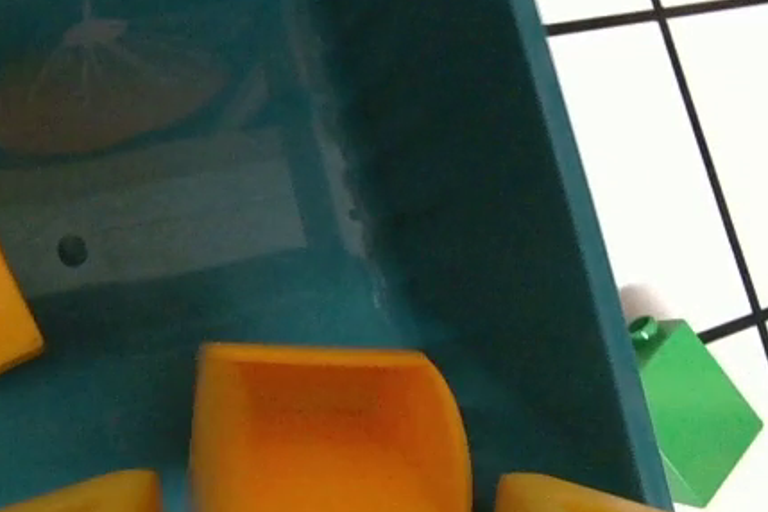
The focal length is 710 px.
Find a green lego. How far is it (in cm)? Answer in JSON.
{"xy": [708, 425], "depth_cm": 18.4}
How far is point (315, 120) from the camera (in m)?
0.174
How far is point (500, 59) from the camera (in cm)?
12.8
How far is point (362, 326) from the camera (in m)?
0.170
